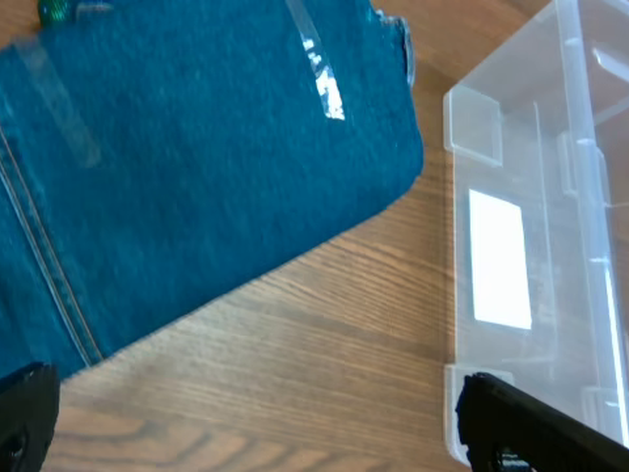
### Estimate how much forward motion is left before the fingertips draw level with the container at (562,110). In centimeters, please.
22.8

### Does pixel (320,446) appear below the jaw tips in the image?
Yes.

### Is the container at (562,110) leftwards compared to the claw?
No.

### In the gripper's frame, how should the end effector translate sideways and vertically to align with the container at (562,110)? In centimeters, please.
20.7 right and 2.3 up

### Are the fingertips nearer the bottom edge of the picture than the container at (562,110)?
Yes.

